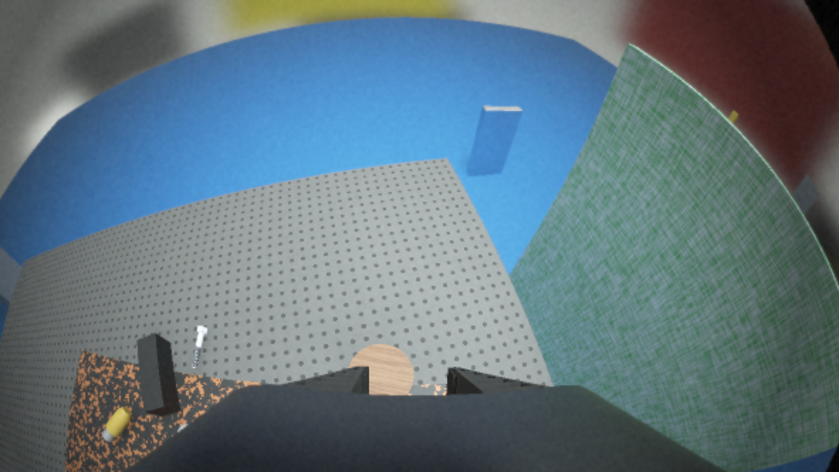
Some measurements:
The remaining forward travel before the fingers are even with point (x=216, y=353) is 0.08 meters.
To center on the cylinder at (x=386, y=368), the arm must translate left.
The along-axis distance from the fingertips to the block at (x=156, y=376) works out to 0.04 meters.
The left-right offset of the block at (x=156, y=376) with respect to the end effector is 0.21 meters left.
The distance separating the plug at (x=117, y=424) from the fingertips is 0.28 meters.
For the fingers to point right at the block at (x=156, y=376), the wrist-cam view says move down.
